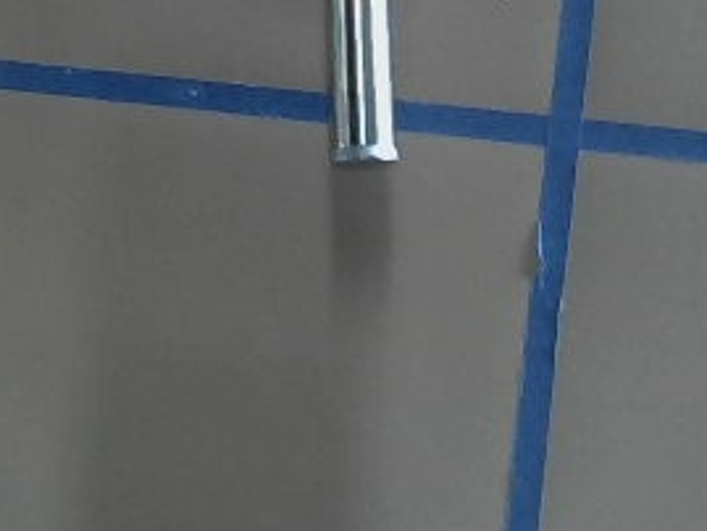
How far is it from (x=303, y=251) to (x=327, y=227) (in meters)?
0.01

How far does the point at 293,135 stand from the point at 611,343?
118 millimetres

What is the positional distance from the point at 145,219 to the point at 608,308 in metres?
0.15

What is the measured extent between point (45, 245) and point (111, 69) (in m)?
0.06

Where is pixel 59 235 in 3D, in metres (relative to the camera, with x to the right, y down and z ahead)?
(-0.096, -0.010, 0.395)

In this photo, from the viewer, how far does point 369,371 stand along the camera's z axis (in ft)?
1.28

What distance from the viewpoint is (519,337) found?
387 mm

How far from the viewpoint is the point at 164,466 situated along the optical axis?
1.300 feet

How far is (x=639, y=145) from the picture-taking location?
38.2cm

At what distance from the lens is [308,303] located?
15.38 inches

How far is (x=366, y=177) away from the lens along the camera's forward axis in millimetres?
388

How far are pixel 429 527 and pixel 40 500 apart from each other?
125 mm

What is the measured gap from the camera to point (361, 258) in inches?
15.32

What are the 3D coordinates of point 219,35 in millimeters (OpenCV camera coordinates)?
(-44, -75, 389)

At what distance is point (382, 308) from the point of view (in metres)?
0.39

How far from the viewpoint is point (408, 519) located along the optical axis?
0.39 meters

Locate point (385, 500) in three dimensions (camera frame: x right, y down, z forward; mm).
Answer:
(9, 73, 392)

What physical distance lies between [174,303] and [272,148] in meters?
0.06
